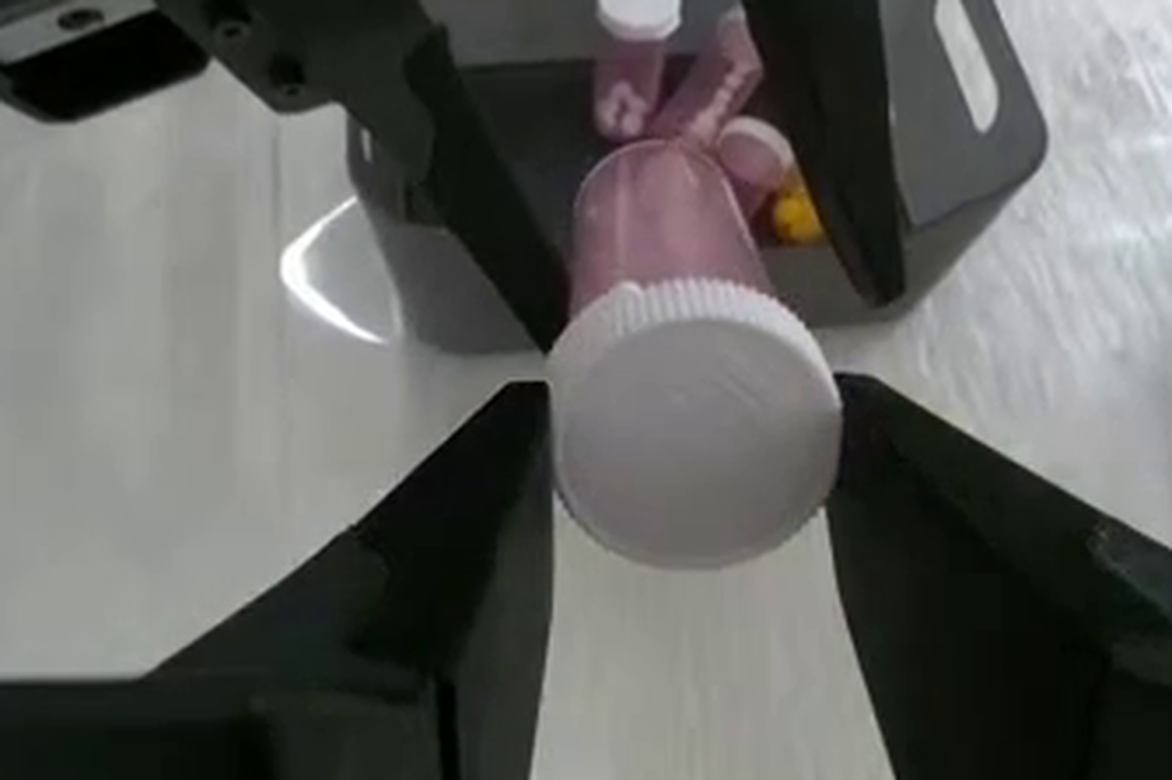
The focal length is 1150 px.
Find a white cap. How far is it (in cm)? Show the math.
Position in the image: (690, 379)
Edges: (555, 433), (841, 413)
Apparent size = sqrt((841 - 555)**2 + (433 - 413)**2) = 287 px
Actual size ~ 2.4 cm
Depth = focal length * actual size / apparent size = 1150 * 2.4 / 287 = 9.6 cm
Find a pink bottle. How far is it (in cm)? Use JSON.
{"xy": [634, 5], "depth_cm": 35.2}
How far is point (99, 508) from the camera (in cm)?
32.3
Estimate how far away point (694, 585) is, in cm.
31.9
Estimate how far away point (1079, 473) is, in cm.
34.2
